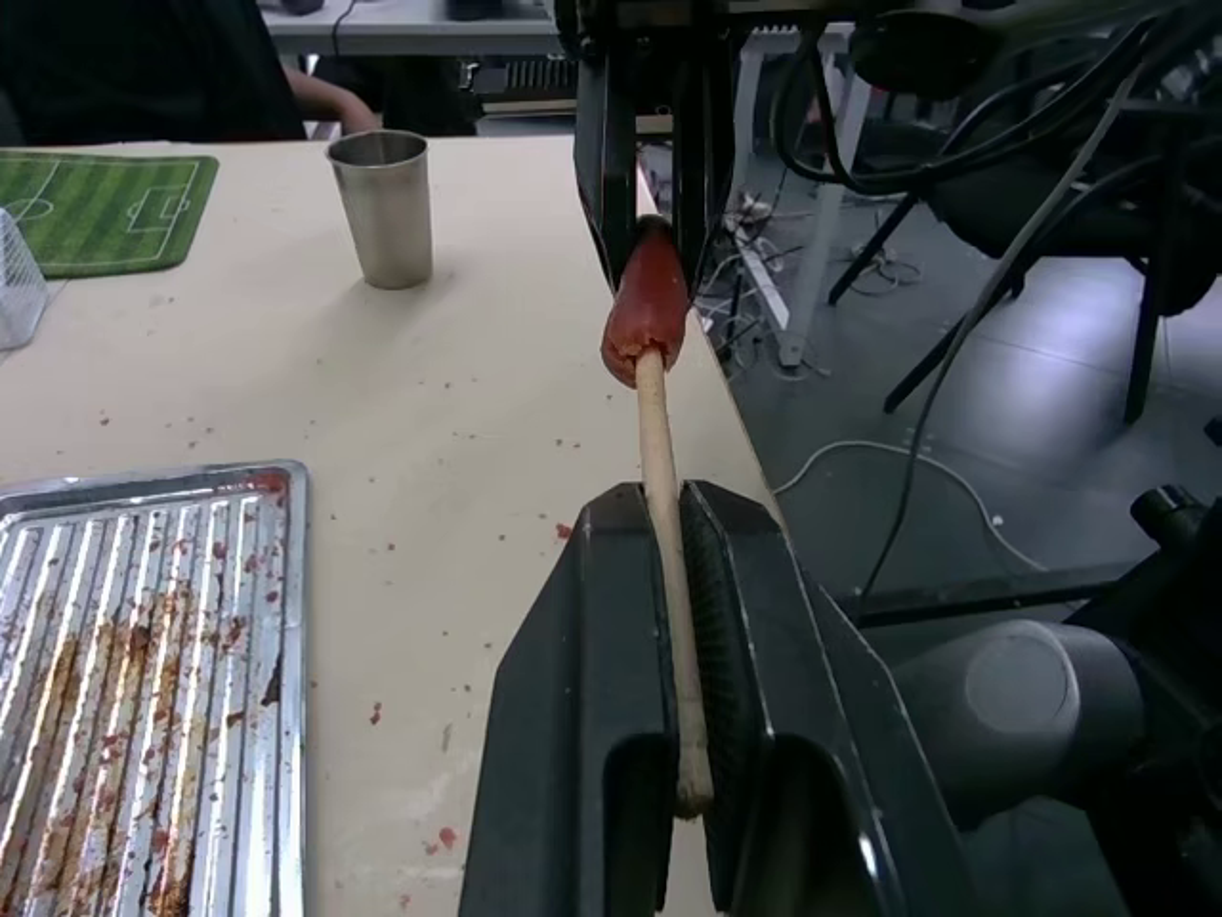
So which is further, the wooden skewer or the cup? Reply in plain English.

Farther: the cup

Measure the cup for me, longest side. Use centimeters. Reply in plain English.

It comes to about 10 cm.

Looking at the cup, how wide is it, in centimeters? Reply in plain English.

roughly 5 cm

